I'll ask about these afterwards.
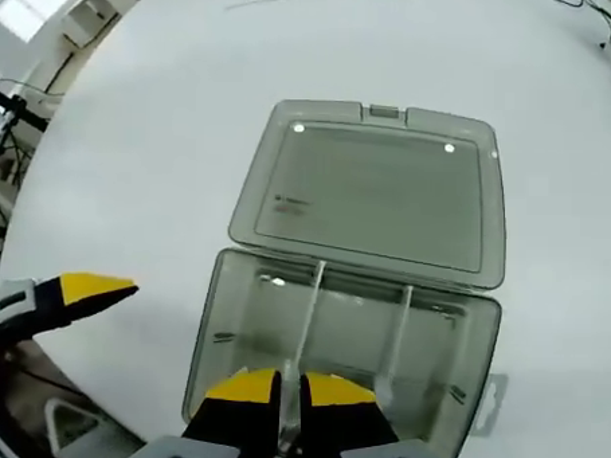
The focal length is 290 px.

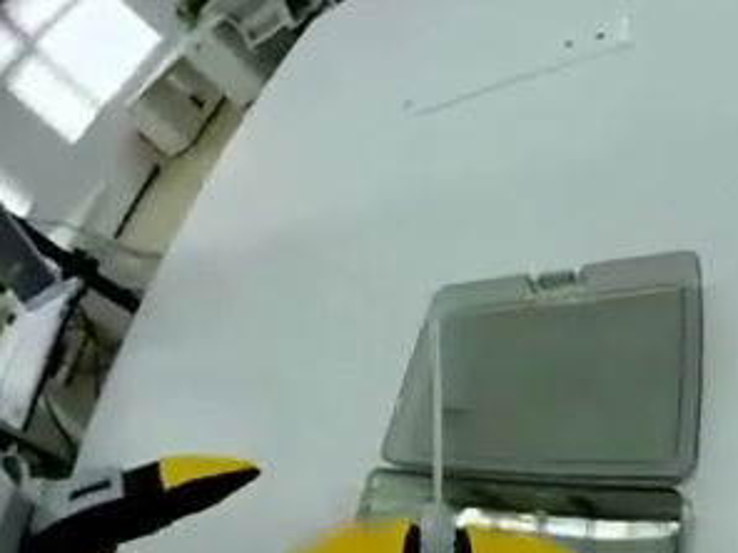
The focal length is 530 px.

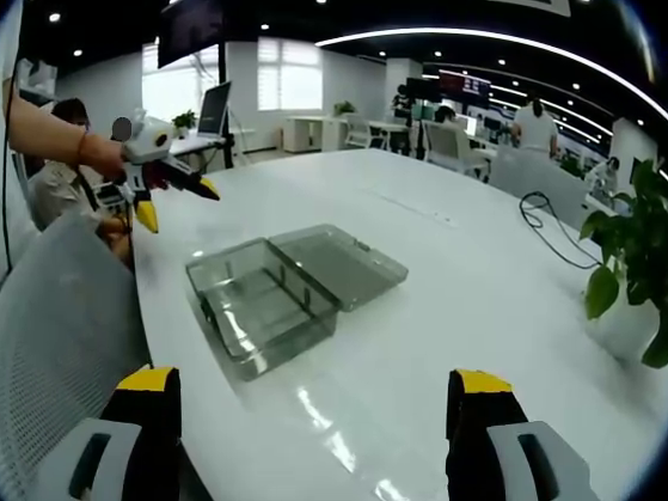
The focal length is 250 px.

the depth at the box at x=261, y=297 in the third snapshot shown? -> Approximately 30.4 centimeters.
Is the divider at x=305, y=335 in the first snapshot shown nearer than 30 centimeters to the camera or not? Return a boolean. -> true
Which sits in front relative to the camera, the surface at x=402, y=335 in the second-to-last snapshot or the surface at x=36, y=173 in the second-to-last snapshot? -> That would be the surface at x=402, y=335 in the second-to-last snapshot.
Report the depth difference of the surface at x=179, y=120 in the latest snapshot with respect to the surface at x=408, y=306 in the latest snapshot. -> I'd say 224.6 centimeters.
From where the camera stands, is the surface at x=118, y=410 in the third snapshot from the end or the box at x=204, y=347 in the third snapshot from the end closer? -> the box at x=204, y=347 in the third snapshot from the end
